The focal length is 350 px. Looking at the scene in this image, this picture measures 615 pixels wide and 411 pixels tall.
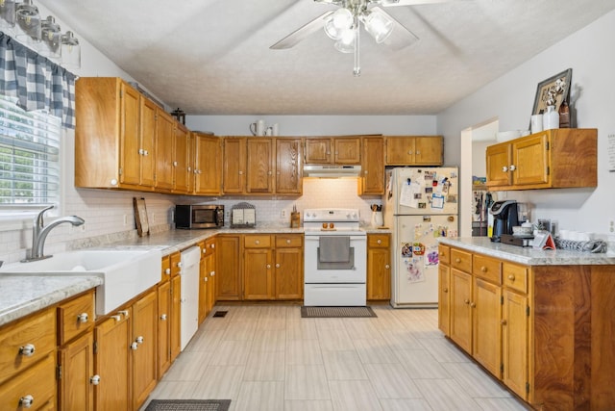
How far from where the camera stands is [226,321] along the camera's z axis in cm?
381

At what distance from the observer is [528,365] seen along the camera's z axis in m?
2.05

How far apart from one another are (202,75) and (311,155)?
1.76 meters

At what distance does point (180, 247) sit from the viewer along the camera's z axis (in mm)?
2760

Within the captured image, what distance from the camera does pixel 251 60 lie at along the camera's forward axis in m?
3.02

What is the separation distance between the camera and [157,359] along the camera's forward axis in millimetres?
2354

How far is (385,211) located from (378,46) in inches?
94.0

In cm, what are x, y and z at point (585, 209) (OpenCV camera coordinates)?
(192, 3, 239)

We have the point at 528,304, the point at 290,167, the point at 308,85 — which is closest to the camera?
the point at 528,304

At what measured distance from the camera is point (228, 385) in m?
2.46

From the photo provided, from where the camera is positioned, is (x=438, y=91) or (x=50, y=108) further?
(x=438, y=91)

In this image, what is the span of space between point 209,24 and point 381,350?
9.62ft

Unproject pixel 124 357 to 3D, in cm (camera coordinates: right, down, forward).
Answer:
(-98, 81, 185)

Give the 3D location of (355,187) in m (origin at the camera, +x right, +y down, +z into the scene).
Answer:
(0.67, -0.26, 4.92)

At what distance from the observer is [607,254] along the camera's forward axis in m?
2.10

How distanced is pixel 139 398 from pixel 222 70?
2.69 meters

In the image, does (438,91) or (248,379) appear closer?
(248,379)

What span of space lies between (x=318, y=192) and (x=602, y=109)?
3223 mm

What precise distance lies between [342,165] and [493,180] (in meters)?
2.01

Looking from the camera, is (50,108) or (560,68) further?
(560,68)

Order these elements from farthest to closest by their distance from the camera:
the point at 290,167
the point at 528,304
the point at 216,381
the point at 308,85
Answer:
the point at 290,167
the point at 308,85
the point at 216,381
the point at 528,304

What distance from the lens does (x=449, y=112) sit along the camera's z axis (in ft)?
14.9

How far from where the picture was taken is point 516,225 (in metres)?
2.91
